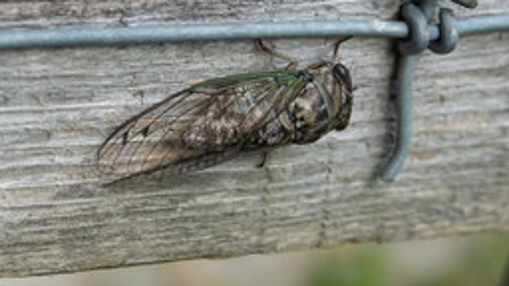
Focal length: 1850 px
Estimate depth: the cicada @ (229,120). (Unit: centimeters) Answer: 36cm.
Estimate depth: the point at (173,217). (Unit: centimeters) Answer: 37cm.
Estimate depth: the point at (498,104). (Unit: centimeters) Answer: 39cm.
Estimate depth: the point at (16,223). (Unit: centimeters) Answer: 35cm.
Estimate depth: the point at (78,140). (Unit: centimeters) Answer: 35cm.
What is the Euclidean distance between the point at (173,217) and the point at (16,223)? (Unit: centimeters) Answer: They're about 3cm apart.
